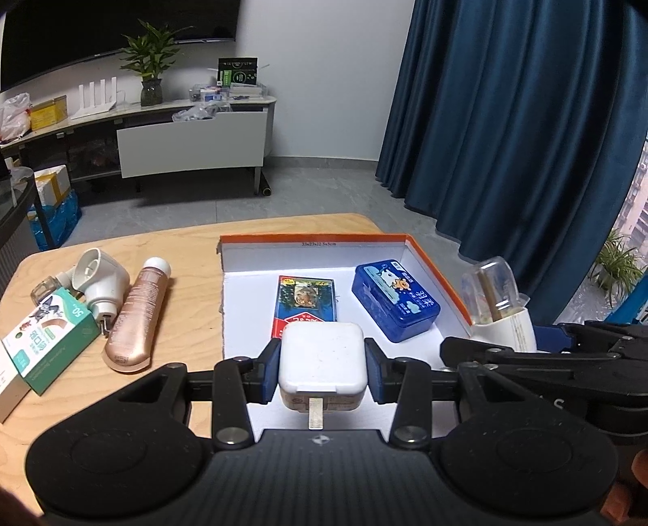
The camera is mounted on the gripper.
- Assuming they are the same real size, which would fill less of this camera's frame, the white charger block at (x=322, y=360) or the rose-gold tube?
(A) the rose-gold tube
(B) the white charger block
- A
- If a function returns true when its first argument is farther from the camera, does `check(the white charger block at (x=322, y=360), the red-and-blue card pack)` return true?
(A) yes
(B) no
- B
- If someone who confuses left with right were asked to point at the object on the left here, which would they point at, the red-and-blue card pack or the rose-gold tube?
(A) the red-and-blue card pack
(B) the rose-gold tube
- A
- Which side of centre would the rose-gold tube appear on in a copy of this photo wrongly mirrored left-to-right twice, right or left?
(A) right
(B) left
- B
